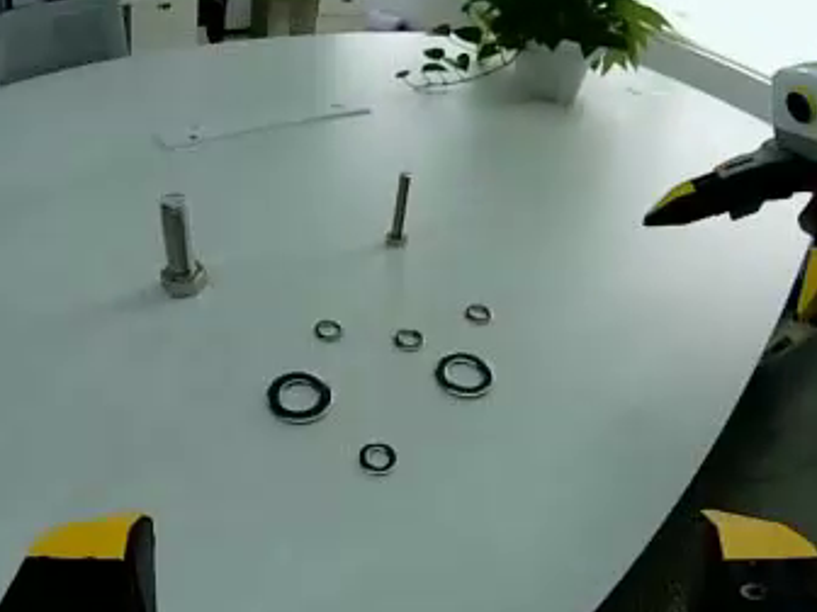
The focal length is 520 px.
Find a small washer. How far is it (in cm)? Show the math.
Location: (285, 411)
Opposite edges: (268, 398), (331, 398)
Apparent size = 331 - 268 = 63 px
True size ~ 3.4 cm
Distance = focal length * true size / apparent size = 520 * 3.4 / 63 = 28.1 cm
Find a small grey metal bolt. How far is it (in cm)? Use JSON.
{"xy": [181, 275], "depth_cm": 31.6}
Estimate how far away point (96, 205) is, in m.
0.398
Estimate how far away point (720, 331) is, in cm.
37.3
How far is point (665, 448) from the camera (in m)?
0.269
